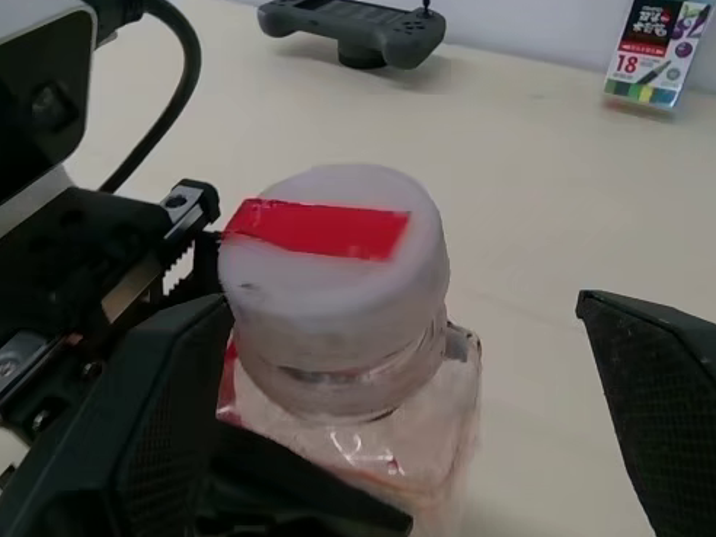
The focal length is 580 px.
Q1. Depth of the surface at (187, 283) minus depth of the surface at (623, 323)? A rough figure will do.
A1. 74 mm

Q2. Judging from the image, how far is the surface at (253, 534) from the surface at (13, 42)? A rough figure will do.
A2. 106 mm

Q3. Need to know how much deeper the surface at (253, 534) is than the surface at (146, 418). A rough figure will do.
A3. 56 mm

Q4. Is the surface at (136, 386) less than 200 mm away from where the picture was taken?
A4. yes

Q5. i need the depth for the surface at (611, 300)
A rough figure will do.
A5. 96 mm

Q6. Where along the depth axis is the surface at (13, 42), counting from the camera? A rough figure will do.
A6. 101 mm

